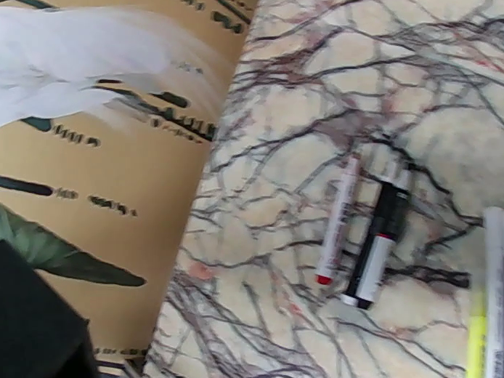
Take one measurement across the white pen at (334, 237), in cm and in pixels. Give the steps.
Physical size ≈ 13.3 cm
Endpoints: (323, 284), (354, 153)
Size in the image = √((354 − 323)² + (284 − 153)²) = 135 px
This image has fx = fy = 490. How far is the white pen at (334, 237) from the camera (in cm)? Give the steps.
Distance = focal length × physical size ÷ size in the image = 490 × 13.3 ÷ 135 = 48.3 cm
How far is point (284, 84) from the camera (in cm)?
62.4
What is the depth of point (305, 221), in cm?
51.3
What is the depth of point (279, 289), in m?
0.515
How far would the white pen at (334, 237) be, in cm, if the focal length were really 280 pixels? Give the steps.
Distance = focal length × physical size ÷ size in the image = 280 × 13.3 ÷ 135 = 27.6 cm
